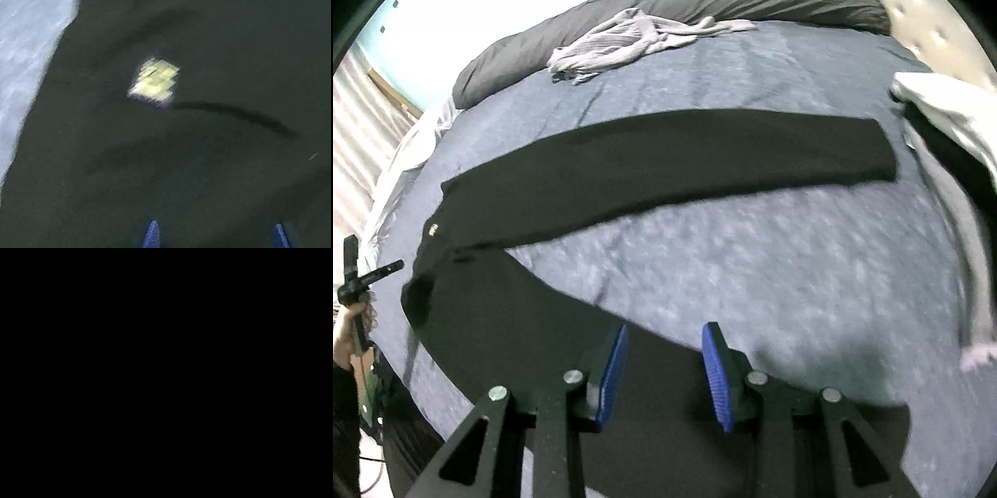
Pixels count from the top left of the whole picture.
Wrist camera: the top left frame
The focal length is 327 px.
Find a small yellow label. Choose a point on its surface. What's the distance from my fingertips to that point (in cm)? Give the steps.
Where the fingertips would meet: at (214, 224), depth ≈ 13.1 cm
Small yellow label: at (155, 80), depth ≈ 21.7 cm
Forward = object depth - fingertip depth = 21.7 - 13.1 = 8.6 cm
Right of the fingertips ≈ -4.0 cm
Down from the fingertips ≈ -7.5 cm
Distance = √(forward² + right² + down²) = √(8.6² + (-4.0)² + (-7.5)²) = 12.1 cm
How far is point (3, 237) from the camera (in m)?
0.16
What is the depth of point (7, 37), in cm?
22.4
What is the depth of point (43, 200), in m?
0.17
